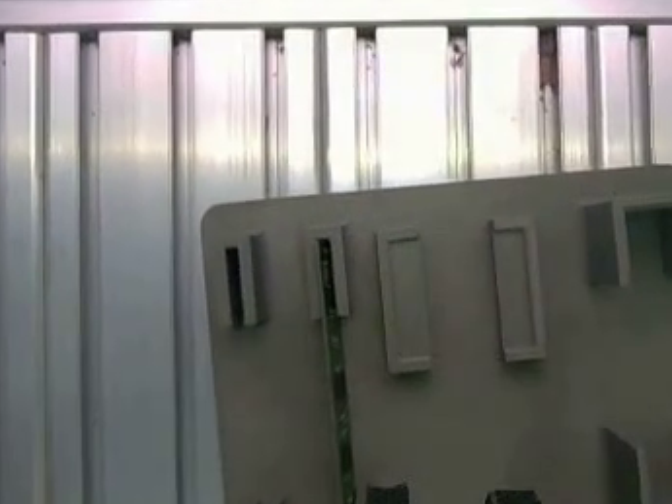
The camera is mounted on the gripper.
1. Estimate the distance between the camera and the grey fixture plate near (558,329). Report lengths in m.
0.318
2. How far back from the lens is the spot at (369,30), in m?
0.334
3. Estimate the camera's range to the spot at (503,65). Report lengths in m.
0.328
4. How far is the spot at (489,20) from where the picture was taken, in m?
0.328
